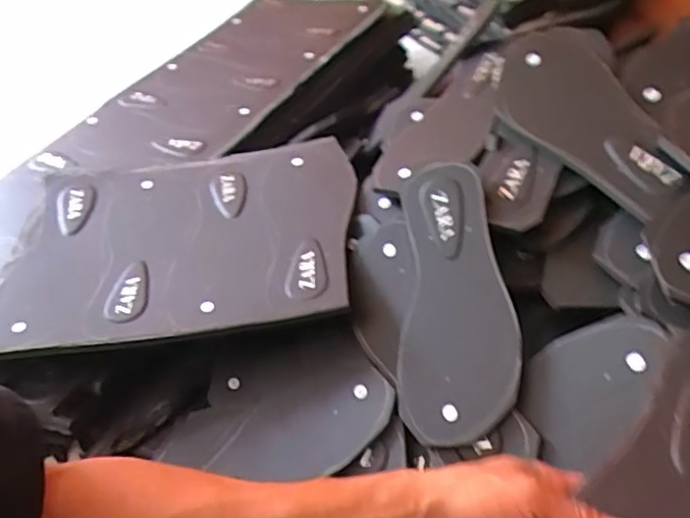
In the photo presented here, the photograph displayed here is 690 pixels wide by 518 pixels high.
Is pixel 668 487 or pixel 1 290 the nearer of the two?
pixel 668 487

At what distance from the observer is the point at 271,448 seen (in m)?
0.54

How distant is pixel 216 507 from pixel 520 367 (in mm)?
264

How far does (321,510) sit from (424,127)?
42.8cm

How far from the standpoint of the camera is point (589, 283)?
1.717 feet

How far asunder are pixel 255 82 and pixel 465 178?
0.44 metres

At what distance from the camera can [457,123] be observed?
0.64 meters

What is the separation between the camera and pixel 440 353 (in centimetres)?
51.5

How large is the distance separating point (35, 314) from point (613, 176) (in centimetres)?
54.2

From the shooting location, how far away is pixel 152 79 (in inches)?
37.46

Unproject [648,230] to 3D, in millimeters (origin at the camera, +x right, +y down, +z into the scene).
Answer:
(239, -22, 472)

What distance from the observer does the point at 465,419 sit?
48.6 cm

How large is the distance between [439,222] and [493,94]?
0.526 ft

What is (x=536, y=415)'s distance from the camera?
0.48m

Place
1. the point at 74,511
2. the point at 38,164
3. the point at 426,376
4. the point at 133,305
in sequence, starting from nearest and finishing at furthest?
the point at 74,511 < the point at 426,376 < the point at 133,305 < the point at 38,164

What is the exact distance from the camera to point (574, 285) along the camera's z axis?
0.53 m

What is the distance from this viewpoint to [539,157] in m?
0.55

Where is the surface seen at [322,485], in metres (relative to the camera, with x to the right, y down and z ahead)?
(-0.013, 0.131, 0.351)

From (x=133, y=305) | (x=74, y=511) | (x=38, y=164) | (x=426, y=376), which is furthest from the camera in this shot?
(x=38, y=164)

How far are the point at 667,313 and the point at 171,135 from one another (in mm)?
620

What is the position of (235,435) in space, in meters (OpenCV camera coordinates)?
(-0.100, 0.163, 0.559)

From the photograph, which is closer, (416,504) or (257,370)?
(416,504)
